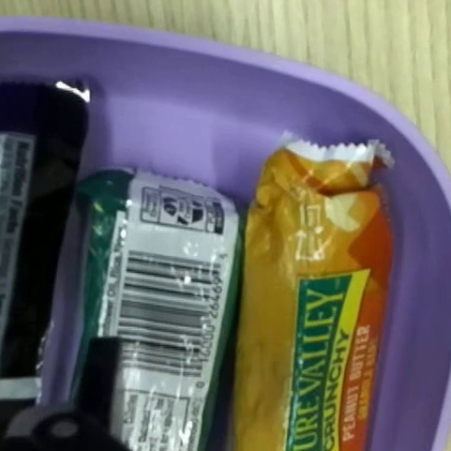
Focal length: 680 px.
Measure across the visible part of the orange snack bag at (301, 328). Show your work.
Physical size ≈ 4.0 cm
Edges: (239, 324), (379, 334)
Size in pixels = sqrt((379 - 239)^2 + (334 - 324)^2) = 140 px
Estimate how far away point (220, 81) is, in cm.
18.0
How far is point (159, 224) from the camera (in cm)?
17.7
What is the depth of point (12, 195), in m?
0.174
